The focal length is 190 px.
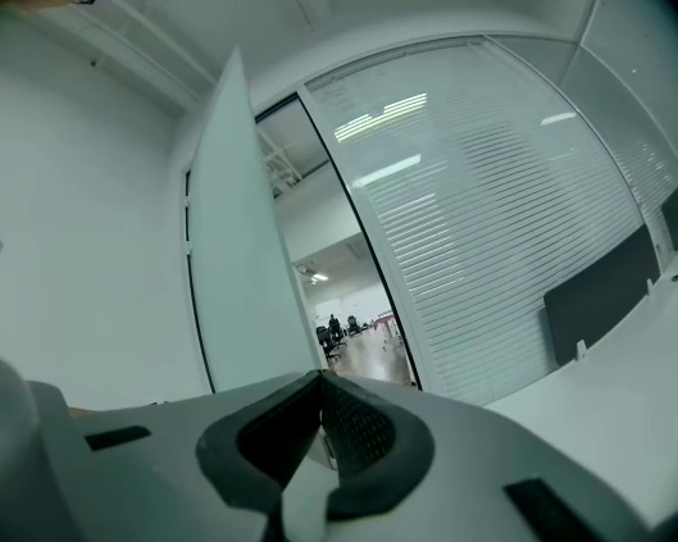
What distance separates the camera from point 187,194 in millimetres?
1001

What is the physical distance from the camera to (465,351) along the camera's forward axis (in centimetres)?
51.4

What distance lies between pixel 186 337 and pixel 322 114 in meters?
1.283

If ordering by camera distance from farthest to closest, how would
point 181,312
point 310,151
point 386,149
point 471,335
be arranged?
point 310,151, point 181,312, point 386,149, point 471,335

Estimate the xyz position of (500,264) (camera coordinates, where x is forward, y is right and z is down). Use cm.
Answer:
(52.2, 50.9, -2.2)

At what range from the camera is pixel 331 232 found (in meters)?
2.797

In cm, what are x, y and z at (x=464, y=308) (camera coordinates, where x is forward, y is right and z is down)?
(53.4, 38.3, 11.1)

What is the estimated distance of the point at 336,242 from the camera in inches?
108.43

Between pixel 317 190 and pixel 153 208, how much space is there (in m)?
2.350

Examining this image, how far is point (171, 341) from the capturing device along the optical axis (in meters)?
0.815

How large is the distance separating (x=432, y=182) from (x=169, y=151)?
198.2 cm

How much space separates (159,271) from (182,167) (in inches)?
30.04

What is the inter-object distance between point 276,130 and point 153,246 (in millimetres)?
1946

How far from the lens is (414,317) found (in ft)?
1.801

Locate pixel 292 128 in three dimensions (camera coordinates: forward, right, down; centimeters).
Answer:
(205.1, -54.1, -177.3)

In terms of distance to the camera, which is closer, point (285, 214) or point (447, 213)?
point (447, 213)

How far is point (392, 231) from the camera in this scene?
24.21 inches

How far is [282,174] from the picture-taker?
272.7cm

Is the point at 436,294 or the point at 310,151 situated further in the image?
the point at 310,151

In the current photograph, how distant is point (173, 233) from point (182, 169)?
20.05 inches

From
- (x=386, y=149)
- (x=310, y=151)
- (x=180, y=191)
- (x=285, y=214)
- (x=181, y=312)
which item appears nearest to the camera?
(x=386, y=149)

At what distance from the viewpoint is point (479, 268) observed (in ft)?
1.763

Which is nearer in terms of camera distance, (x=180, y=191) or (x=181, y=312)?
(x=181, y=312)
